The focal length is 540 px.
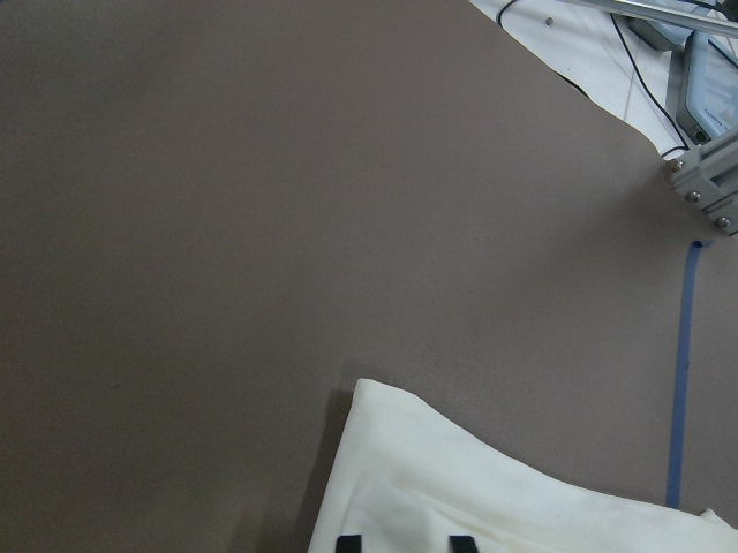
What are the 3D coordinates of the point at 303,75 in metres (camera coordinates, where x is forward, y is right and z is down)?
(0.280, -0.034, -0.107)

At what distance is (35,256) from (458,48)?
0.908 ft

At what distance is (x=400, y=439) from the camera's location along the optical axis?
22.3cm

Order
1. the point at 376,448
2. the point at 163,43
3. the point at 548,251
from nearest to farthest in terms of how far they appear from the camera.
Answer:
the point at 376,448
the point at 163,43
the point at 548,251

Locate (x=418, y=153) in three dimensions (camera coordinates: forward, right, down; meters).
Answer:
(0.295, 0.027, -0.069)

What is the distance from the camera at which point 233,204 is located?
23.3 centimetres

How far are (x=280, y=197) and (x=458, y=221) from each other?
3.90 inches

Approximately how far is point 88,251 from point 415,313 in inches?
5.51

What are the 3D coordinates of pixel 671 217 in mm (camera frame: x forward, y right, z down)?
(385, 217, -45)

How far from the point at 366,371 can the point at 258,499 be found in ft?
0.219

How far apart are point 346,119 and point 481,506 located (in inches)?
7.78

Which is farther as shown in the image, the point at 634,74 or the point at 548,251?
the point at 634,74

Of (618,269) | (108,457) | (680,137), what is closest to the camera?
(108,457)

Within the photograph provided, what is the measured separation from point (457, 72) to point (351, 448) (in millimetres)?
244

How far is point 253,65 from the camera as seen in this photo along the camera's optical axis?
0.876ft

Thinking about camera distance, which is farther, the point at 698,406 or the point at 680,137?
the point at 680,137

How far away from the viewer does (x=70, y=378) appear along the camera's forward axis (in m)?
0.180

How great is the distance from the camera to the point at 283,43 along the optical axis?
0.923ft

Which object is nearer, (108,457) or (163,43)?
(108,457)

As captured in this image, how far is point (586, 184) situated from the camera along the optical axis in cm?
35.4

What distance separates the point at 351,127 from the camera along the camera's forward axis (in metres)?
0.281

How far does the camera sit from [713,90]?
2.334 ft

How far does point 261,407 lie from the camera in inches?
8.04
